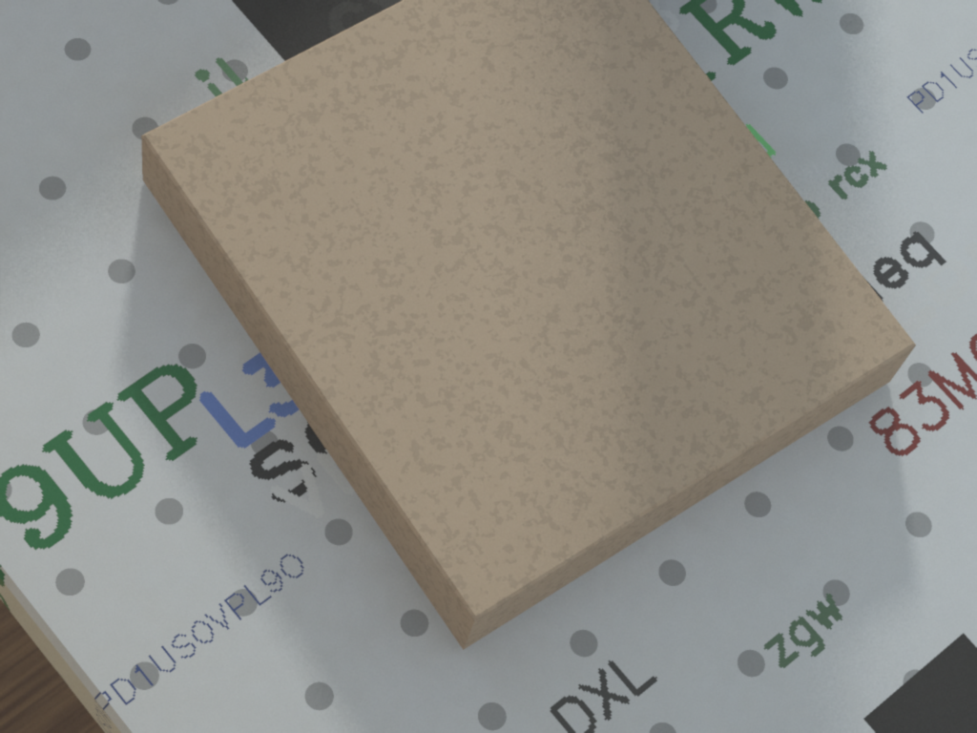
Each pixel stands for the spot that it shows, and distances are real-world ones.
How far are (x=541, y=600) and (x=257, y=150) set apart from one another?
15.1cm

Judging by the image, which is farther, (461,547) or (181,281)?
(181,281)

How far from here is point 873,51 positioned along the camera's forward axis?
29.28 inches

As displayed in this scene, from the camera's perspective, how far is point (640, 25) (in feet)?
2.306

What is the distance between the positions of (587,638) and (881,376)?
11.5 cm

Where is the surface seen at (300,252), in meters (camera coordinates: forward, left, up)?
(0.660, 0.053, 0.032)

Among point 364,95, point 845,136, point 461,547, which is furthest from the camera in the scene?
point 845,136

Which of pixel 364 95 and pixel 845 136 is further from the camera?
pixel 845 136

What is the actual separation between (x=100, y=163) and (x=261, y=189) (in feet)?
0.193

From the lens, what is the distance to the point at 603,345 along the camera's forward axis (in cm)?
66.0

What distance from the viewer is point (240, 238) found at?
65.9cm

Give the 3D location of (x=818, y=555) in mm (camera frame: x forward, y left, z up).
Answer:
(674, -94, -54)

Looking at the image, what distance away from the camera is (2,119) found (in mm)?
697

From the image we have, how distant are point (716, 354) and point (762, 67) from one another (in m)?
0.118

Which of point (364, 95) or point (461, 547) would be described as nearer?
point (461, 547)

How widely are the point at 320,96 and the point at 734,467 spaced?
0.523ft

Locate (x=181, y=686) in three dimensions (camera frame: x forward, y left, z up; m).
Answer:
(0.636, 0.083, -0.086)

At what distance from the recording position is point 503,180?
26.63 inches

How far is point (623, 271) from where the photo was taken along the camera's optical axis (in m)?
0.670

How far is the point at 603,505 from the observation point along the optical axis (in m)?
0.641

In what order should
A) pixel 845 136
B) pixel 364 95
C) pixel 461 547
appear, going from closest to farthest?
1. pixel 461 547
2. pixel 364 95
3. pixel 845 136

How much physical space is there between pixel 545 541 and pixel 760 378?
0.262ft

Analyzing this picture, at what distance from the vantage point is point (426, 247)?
66.5 cm
